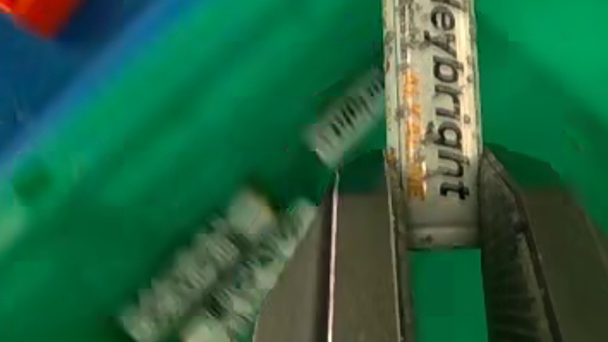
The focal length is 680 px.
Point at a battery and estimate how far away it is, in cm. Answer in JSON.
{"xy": [431, 81], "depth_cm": 10.2}
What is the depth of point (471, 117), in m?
0.101
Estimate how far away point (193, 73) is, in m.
0.124
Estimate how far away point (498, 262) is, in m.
0.079
